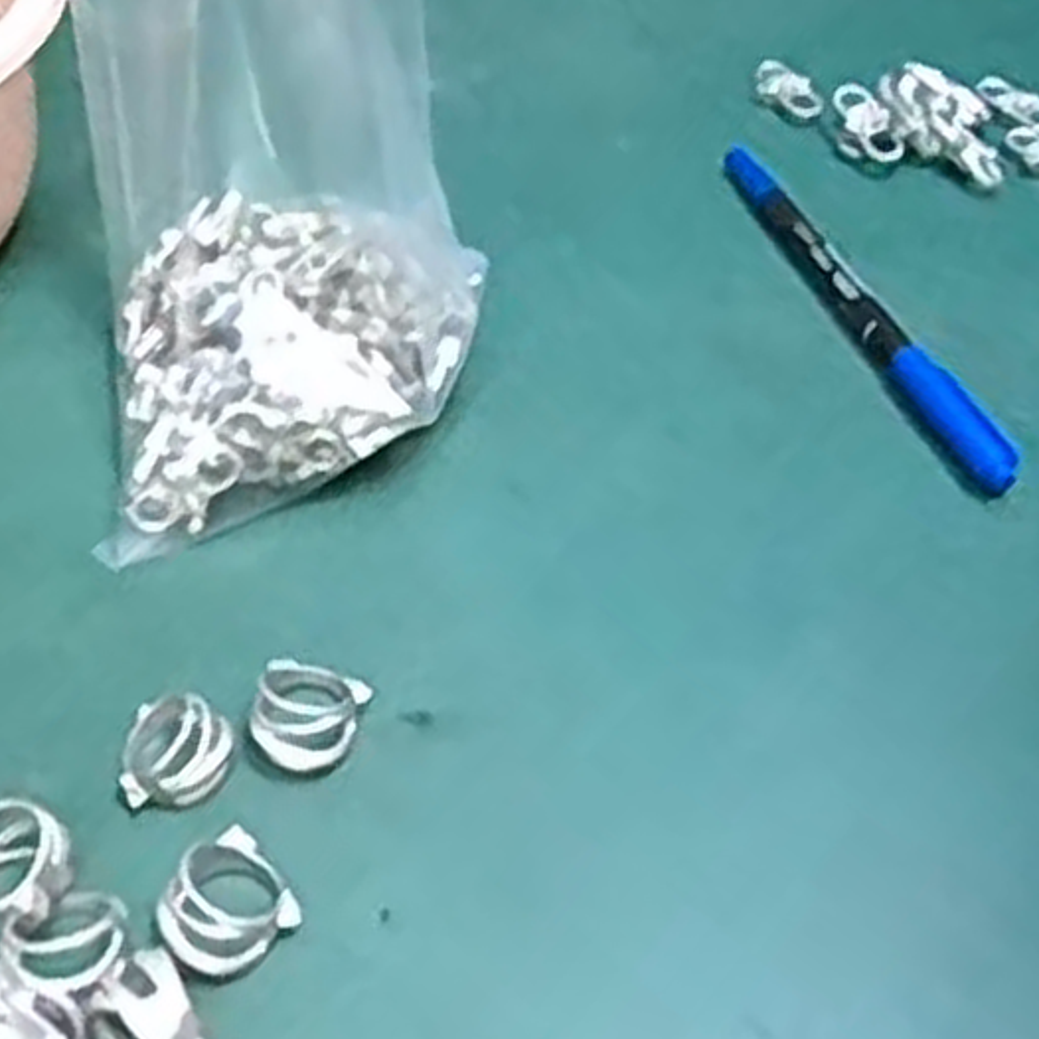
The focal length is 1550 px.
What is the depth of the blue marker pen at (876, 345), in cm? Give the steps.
Edge pixels: (731, 150), (1009, 492)
Real size parallel to the image plane ≈ 12.2 cm
Apparent size = √((1009 − 731)² + (492 − 150)²) = 441 px
Distance from the camera = focal length × real size / apparent size = 1550 × 12.2 / 441 = 42.9 cm
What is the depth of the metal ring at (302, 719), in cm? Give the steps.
Edge pixels: (322, 666), (282, 774)
Real size parallel to the image plane ≈ 2.5 cm
Apparent size = √((322 − 282)² + (774 − 666)²) = 115 px
Distance from the camera = focal length × real size / apparent size = 1550 × 2.5 / 115 = 33.7 cm
